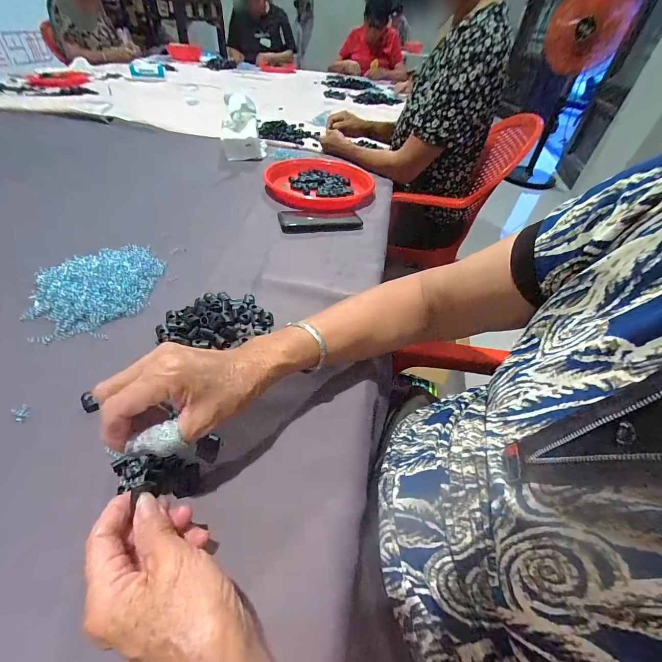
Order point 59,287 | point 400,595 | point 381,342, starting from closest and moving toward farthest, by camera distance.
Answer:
point 400,595 → point 381,342 → point 59,287

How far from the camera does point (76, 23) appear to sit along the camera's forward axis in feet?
5.58

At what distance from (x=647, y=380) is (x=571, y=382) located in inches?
1.58

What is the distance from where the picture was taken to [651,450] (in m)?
0.15

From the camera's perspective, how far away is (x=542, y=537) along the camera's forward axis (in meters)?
0.18

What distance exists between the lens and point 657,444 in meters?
0.15

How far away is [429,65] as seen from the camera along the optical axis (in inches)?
29.77

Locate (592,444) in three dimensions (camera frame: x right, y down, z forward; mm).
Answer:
(145, 63, 176)

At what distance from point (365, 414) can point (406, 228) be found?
73.0cm

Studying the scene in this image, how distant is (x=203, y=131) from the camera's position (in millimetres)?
1865

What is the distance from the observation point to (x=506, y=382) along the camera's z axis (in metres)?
0.26

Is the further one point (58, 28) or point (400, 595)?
point (58, 28)

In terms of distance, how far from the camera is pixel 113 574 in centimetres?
18.4

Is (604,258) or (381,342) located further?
(381,342)

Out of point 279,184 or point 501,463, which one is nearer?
point 501,463

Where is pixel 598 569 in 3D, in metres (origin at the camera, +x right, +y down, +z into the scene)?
(0.127, 0.113, 0.151)

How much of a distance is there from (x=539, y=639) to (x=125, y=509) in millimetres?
260

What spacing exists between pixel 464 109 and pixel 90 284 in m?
0.80

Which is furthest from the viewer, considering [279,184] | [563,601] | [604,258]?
[279,184]

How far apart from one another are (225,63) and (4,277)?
6.150ft

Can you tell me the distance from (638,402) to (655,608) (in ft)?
0.29

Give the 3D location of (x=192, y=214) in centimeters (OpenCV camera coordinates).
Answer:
(-44.2, -37.1, 101.7)

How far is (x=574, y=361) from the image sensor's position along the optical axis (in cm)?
20.6
